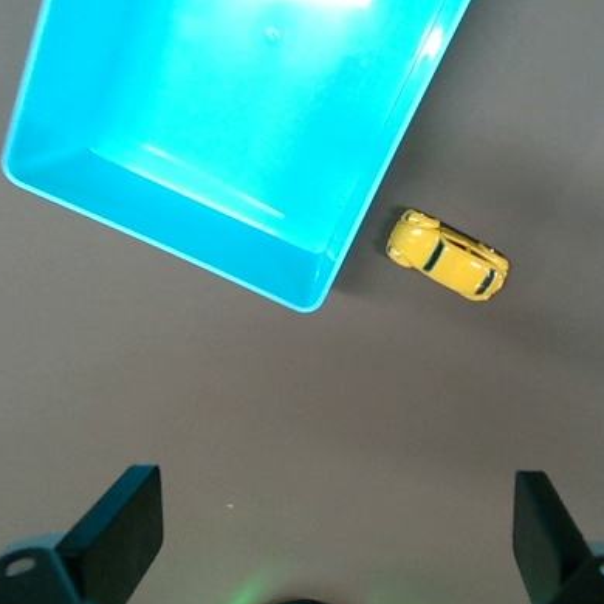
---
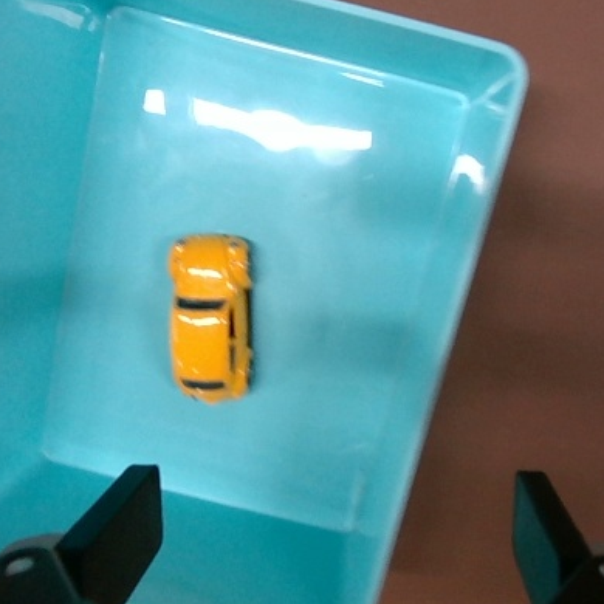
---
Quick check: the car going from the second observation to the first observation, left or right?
right
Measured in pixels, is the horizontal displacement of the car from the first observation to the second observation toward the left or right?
left
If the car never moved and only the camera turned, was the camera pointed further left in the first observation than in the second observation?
yes
